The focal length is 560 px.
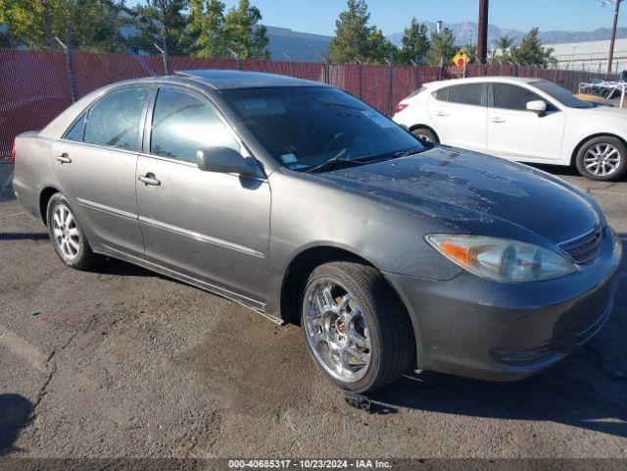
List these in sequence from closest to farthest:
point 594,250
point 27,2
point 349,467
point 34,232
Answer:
point 349,467 < point 594,250 < point 34,232 < point 27,2

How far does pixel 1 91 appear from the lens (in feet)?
37.0

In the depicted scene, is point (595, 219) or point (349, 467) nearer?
point (349, 467)

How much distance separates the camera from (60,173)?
4.64m

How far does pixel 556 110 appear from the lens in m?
8.54

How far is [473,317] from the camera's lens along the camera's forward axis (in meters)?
2.51

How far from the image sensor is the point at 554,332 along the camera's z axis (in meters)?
2.58

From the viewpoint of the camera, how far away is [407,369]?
2.89 meters

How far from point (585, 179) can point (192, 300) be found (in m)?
6.80

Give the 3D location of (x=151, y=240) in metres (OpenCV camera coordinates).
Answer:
(-1.15, 0.04, 3.96)

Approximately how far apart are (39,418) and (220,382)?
94 centimetres

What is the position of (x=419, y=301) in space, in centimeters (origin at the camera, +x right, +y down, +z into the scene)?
(50, 31, 262)

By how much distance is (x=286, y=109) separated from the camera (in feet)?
12.4

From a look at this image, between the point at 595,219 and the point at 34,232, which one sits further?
the point at 34,232

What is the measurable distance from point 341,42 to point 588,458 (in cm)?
4452

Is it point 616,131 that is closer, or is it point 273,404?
point 273,404

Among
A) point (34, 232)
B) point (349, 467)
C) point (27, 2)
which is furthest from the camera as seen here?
point (27, 2)

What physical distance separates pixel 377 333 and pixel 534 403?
95 centimetres

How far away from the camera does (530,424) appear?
2.73 metres

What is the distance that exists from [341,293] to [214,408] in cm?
90

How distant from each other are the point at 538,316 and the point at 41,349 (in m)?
2.98

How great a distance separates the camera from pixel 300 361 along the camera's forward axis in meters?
3.34

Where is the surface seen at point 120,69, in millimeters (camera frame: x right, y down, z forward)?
(-4442, -3832, 12836)
